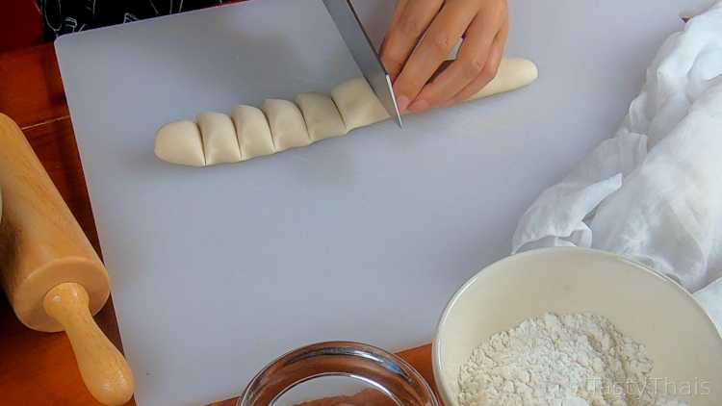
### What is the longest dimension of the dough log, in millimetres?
260 mm

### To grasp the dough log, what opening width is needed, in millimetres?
31 mm

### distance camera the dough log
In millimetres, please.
946 mm

